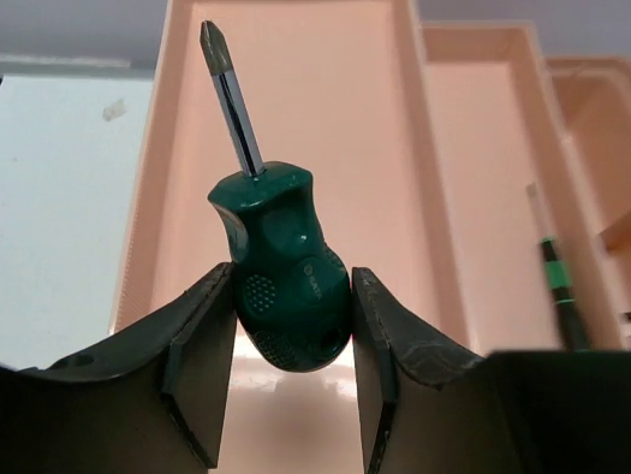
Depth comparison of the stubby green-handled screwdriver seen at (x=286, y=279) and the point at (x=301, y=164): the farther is the point at (x=301, y=164).
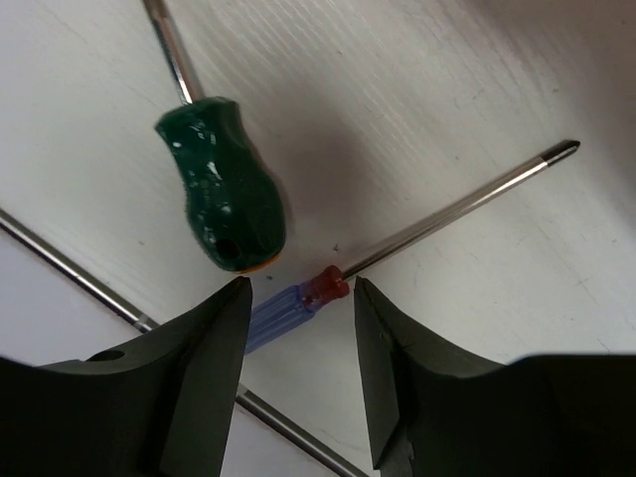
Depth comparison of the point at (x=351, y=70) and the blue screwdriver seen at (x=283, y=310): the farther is the blue screwdriver seen at (x=283, y=310).
